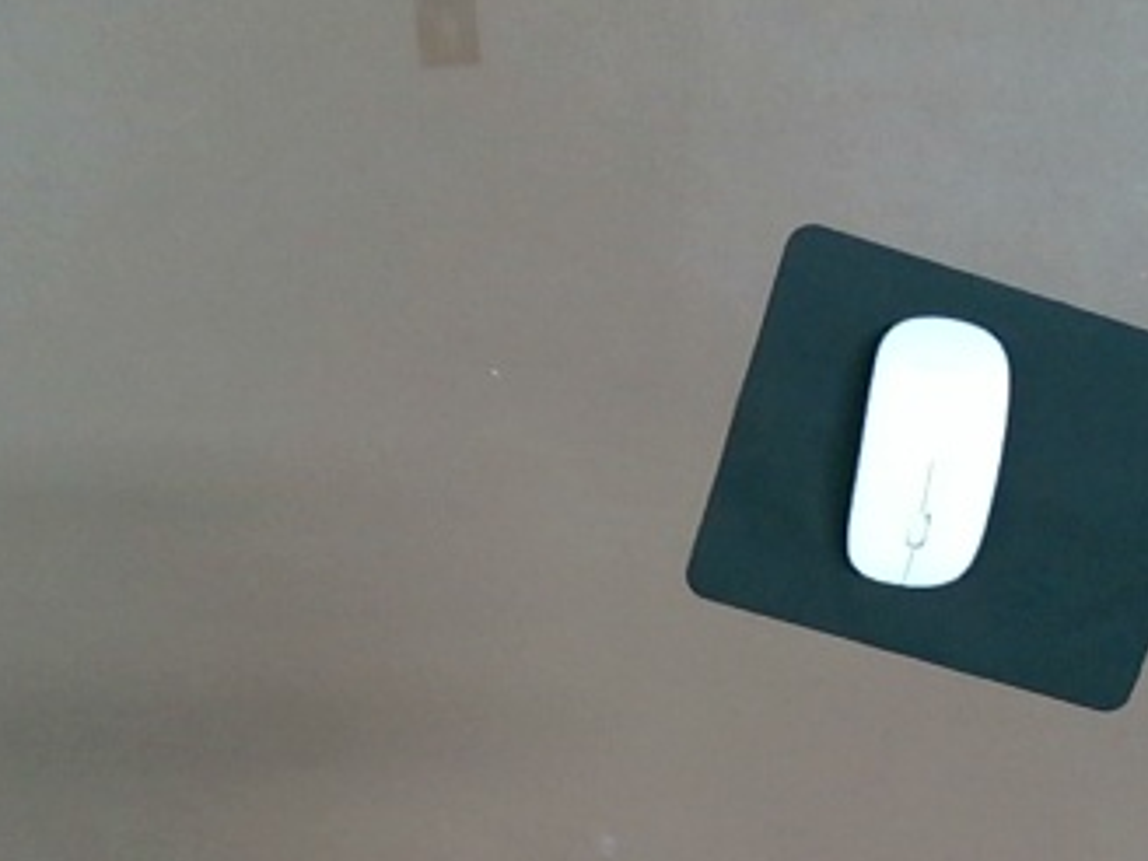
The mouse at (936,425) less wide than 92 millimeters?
Yes
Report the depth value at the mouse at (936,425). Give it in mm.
554 millimeters
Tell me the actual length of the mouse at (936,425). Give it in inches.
4.4 inches
